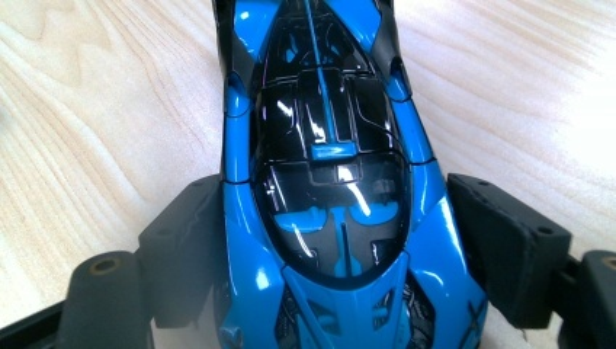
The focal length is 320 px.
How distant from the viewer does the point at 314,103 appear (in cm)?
7.7

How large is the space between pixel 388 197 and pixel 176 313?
0.053 meters

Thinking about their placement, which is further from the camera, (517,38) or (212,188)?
(517,38)

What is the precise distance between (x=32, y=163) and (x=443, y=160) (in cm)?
15.8

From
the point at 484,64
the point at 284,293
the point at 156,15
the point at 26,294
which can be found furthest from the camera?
the point at 156,15

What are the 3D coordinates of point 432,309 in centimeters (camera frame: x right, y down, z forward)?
(2.7, 2.9, 6.8)

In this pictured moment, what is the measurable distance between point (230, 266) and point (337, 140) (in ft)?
0.125

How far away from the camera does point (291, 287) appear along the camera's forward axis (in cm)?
6.8

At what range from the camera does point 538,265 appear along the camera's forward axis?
62 millimetres

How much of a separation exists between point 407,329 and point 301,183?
0.039m

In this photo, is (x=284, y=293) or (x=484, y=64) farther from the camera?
(x=484, y=64)

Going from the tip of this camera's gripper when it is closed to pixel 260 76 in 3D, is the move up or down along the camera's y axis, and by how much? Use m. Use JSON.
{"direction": "up", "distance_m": 0.032}

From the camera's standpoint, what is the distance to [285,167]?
74 millimetres

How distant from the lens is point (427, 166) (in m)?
0.078

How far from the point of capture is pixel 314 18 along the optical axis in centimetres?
8.4

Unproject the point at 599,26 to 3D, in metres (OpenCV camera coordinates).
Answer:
(0.137, -0.069, 0.148)

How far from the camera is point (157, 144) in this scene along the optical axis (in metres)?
0.124

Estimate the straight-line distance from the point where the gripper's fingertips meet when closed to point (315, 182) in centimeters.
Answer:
4.0

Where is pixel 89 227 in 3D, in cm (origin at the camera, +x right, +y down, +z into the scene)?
(-7.6, 1.9, 11.0)

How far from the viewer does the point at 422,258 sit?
71mm

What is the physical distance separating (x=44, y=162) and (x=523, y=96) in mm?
195

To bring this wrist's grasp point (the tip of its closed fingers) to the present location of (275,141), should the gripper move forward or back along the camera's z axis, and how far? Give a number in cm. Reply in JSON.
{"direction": "back", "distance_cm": 3.6}

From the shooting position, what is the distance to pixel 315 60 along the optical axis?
8.1 cm

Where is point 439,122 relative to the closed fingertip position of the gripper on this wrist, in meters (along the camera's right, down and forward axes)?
(0.044, -0.027, 0.014)

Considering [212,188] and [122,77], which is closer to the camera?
[212,188]

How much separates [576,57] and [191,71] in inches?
6.80

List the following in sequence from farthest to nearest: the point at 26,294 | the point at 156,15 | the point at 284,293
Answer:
1. the point at 156,15
2. the point at 26,294
3. the point at 284,293
